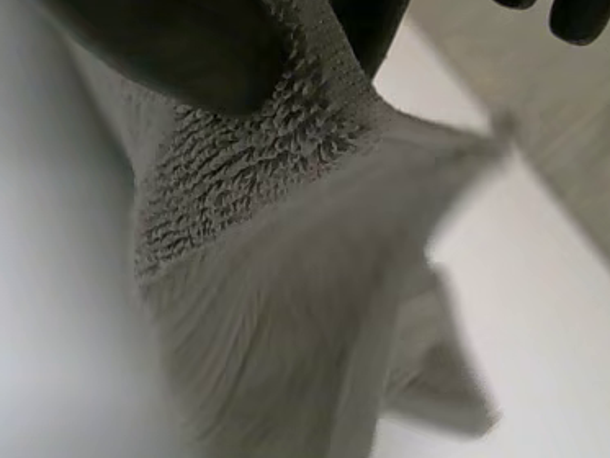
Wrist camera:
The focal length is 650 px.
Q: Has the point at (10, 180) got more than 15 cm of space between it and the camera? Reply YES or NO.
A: YES
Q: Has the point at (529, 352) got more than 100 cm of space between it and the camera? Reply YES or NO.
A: NO
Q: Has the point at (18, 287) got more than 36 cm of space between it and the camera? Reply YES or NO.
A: NO
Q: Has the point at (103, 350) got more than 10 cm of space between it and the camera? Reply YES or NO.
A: YES
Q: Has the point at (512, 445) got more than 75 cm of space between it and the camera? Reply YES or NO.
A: NO
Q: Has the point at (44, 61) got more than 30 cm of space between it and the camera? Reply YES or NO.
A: YES
